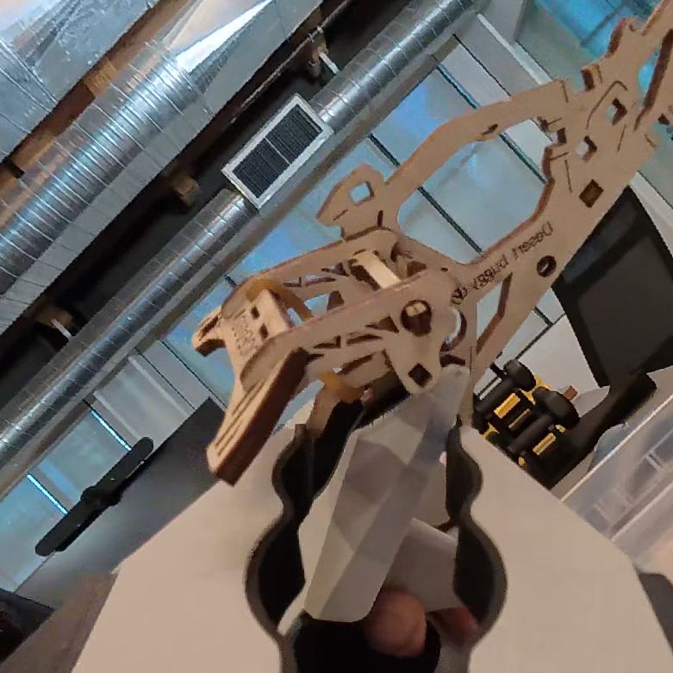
Q: What is the Euclidean distance between pixel x=255, y=651 and pixel x=428, y=659 in inches? Digits only.
A: 4.4
Q: What is the Euclidean distance between pixel x=11, y=146 and pixel x=584, y=491 in inches? Digits only.
A: 115.9
Q: What's the depth to pixel x=11, y=146 in inches? Digits only.
A: 120.2
Q: Work out which of pixel x=255, y=651 and pixel x=584, y=491 is closer to the camera.
A: pixel x=255, y=651
Q: I want to know how far pixel x=428, y=659 is from the camera. Use inches. Digits only.
A: 6.7
